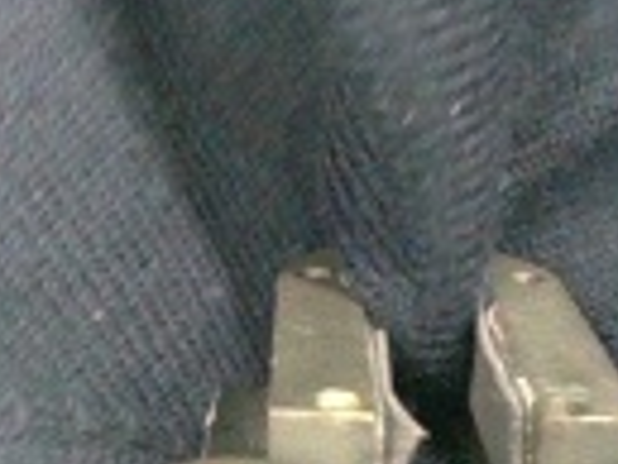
Weighing the spot at (69,275) against the spot at (328,437) for camera distance, the nearer is the spot at (328,437).
The image puts the cloth seen at (390,11) at a depth of 9.6 cm.
The distance from the camera to the spot at (615,141) exceeds that to the spot at (562,380) by 3.8 cm.
From the viewpoint of this photo, the spot at (79,155) is 10.4 cm away.
From the viewpoint of this photo, the spot at (553,337) is 8.8 cm away.
In camera coordinates, the spot at (385,35) has a depth of 9.6 cm.
From the cloth seen at (390,11) to the spot at (615,141) it is 3.6 cm.
